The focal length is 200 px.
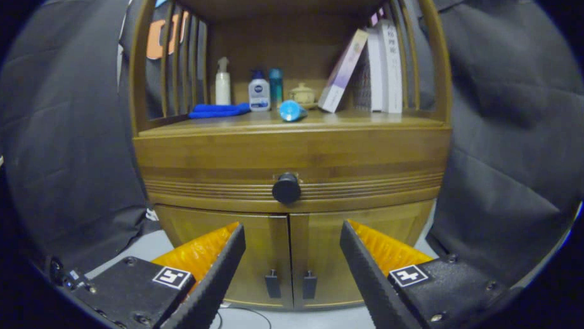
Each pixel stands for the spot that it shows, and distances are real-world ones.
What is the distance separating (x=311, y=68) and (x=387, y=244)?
57.9 cm

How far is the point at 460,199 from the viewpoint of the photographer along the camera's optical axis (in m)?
0.643

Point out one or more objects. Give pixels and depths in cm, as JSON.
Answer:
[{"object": "cloth", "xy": [217, 111], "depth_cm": 46.0}, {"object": "tabletop", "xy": [389, 121], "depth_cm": 28.0}]

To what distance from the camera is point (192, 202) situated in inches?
12.17

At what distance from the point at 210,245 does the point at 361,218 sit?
260 mm

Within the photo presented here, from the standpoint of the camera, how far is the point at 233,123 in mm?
328

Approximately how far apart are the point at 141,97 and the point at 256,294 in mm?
558

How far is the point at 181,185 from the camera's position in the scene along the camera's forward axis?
0.299 m

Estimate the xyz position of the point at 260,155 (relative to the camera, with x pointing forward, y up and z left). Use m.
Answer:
(0.279, 0.014, 0.043)

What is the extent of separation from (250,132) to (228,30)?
50.4 centimetres

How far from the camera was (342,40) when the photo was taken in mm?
503

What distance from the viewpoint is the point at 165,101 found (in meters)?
0.353

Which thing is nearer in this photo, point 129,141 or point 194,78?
point 194,78

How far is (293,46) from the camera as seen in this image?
516 millimetres

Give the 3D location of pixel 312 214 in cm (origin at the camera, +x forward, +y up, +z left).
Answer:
(30.8, -9.0, -3.2)

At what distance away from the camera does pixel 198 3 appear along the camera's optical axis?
0.314 metres

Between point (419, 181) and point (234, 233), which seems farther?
point (419, 181)

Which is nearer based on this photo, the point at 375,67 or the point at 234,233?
the point at 234,233
